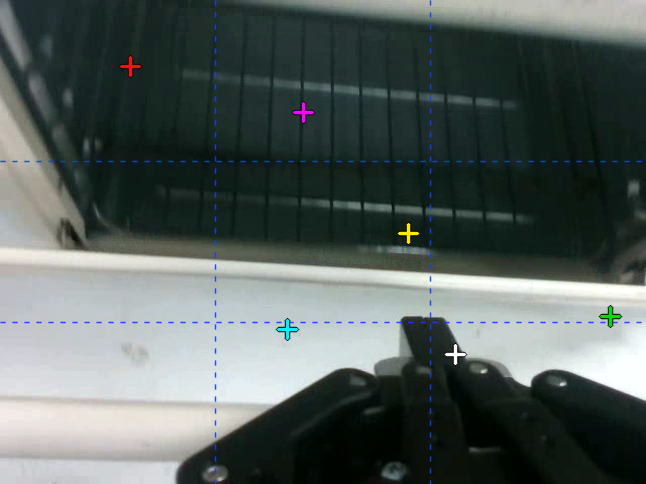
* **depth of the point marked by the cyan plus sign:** 0.444 m
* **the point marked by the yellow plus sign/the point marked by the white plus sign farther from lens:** the point marked by the yellow plus sign
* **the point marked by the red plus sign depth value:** 0.465 m
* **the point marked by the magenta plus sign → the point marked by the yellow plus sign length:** 0.132 m
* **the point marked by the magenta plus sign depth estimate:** 0.496 m
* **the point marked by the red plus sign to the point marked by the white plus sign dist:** 0.398 m
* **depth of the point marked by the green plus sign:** 0.479 m
